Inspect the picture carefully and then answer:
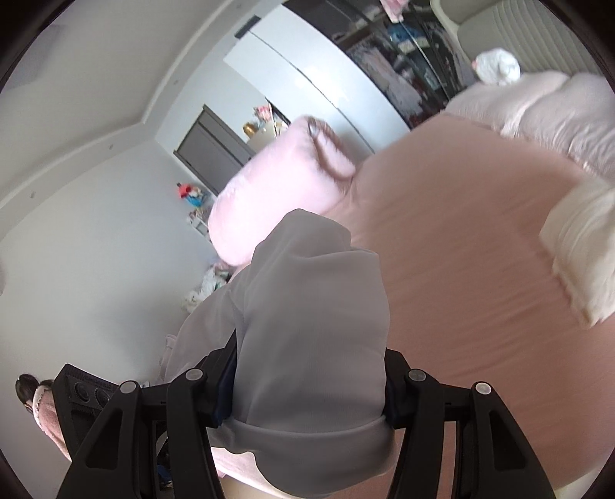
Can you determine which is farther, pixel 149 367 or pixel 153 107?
pixel 153 107

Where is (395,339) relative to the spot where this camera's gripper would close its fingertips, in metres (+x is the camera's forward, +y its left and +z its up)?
(0.197, -0.129, -0.070)

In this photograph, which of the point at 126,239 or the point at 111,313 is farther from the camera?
the point at 126,239

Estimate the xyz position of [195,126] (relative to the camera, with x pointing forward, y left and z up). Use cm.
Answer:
(241.5, 143.2, 181.4)

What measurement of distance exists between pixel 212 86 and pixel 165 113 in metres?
0.805

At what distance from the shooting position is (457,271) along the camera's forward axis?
1.045 ft

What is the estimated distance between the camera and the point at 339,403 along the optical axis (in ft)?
0.230

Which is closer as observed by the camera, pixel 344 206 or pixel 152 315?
pixel 344 206

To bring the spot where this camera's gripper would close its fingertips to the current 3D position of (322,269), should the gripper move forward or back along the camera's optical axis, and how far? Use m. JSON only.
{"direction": "back", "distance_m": 0.035}

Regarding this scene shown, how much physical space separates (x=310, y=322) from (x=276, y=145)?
1068mm

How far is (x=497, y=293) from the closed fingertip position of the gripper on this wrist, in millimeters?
274

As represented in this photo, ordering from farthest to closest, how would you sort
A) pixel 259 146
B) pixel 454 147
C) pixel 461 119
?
pixel 259 146, pixel 461 119, pixel 454 147

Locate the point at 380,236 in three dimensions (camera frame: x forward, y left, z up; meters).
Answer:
(0.563, -0.180, 0.075)

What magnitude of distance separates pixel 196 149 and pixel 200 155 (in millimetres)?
111

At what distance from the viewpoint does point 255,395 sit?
0.246 ft

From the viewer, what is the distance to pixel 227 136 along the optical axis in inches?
97.51

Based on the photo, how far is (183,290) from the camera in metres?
2.183

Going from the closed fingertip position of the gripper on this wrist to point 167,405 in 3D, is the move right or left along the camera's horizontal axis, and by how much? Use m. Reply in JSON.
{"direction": "left", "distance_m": 0.045}

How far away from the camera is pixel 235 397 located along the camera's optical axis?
0.078 meters

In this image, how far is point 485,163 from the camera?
16.57 inches

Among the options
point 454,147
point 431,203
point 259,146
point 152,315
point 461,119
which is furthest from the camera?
point 259,146

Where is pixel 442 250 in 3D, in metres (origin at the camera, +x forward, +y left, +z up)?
(0.375, -0.240, 0.030)

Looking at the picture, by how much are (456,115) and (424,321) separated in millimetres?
996

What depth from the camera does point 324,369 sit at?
0.076 meters

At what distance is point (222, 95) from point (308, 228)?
9.643 ft

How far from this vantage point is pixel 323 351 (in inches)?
3.10

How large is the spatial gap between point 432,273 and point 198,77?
3153 mm
